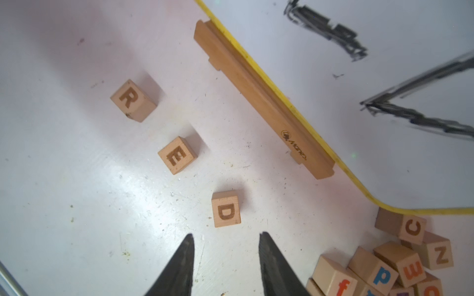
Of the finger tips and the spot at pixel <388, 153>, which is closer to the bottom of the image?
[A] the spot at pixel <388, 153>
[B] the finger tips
[B]
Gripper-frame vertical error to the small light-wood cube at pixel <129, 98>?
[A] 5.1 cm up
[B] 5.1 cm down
[A]
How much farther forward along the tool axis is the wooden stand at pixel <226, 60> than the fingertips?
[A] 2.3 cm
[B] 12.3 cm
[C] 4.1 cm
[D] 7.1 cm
[B]
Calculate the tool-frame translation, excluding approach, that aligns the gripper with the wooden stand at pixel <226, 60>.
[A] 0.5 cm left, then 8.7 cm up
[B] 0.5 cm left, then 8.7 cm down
[A]
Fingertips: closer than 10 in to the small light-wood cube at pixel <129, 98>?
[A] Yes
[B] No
[A]
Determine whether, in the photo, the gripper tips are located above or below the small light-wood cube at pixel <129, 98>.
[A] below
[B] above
[A]
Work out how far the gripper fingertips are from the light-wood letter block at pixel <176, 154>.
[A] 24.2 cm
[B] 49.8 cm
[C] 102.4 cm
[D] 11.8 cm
[D]
